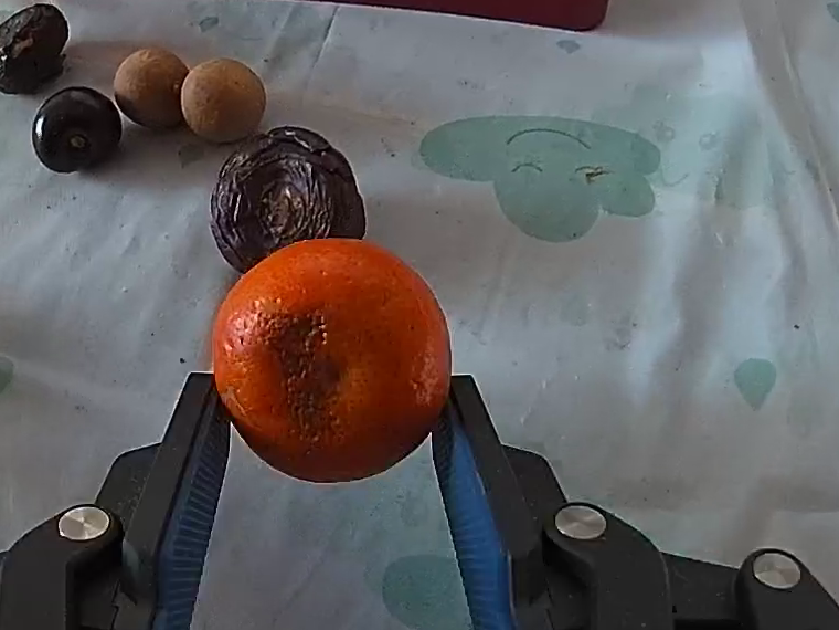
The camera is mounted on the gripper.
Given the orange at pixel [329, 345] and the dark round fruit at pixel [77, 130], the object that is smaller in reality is the dark round fruit.
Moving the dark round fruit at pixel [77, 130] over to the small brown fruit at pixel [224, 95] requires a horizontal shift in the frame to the right.
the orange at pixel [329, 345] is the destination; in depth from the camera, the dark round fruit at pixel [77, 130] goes closer
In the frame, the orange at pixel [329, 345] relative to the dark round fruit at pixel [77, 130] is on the right.
